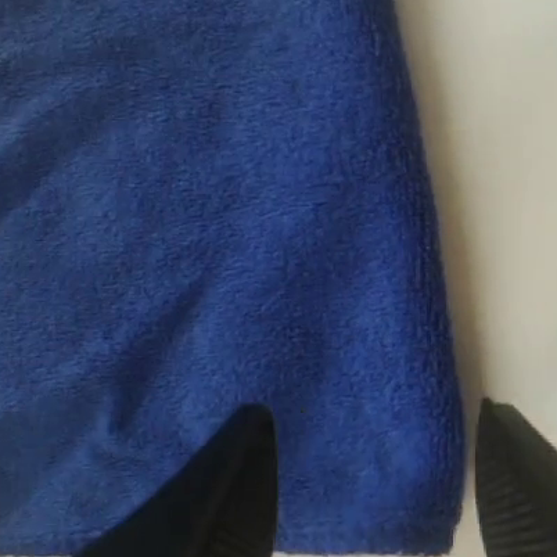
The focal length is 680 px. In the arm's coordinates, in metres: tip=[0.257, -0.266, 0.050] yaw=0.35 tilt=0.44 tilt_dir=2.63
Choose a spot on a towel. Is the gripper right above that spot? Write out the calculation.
Towel: at (180, 229)
Going straight down, the gripper lands at: (407, 419)
Error right in the picture ≈ -0.056 m
Error up in the picture ≈ 0.041 m
Picture right, in the arm's axes = (cos(yaw), sin(yaw)) = (cos(0.35), sin(0.35)) = (0.939, 0.343)
Picture up, in the arm's axes = (-sin(yaw), cos(yaw)) = (-0.343, 0.939)
Move = error right × picture right + error up × picture up = -0.056 × (0.939, 0.343) + 0.041 × (-0.343, 0.939) = (-0.067, 0.019) m
New position = tip + move = (0.257, -0.266) + (-0.067, 0.019) = (0.190, -0.247) m
Distance to move = √((-0.067)² + 0.019²) = 0.070 m
Lined up (within 0.02 m)? 0.070 ≥ 0.02, so no
